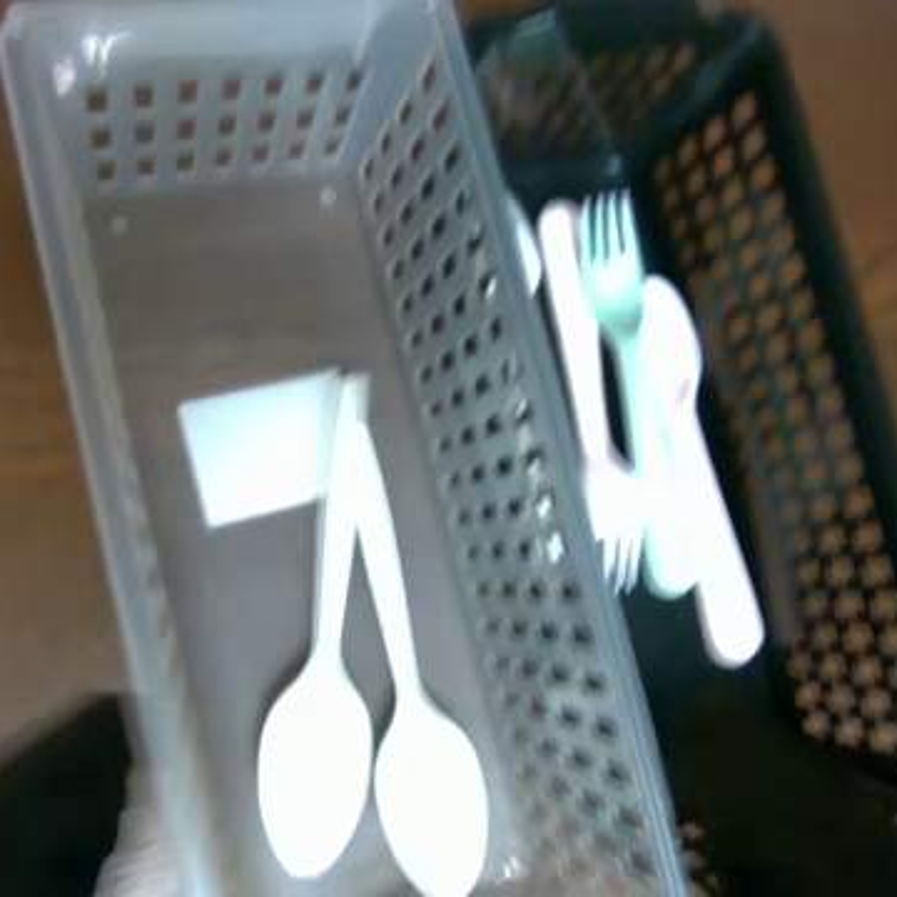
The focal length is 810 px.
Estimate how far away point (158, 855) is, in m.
0.265
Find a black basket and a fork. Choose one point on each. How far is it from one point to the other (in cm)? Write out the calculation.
Black basket: at (636, 90), depth: about 30.3 cm
Fork: at (609, 235), depth: about 32.3 cm
Gap in the image plane: about 5.0 cm
Depth gap = 32.3 - 30.3 = 2.0 cm
Distance = sqrt(gap in the image plane^2 + depth gap^2) = sqrt(5.0^2 + 2.0^2) = 5.4 cm
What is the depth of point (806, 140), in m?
0.276
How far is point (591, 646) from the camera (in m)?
0.233
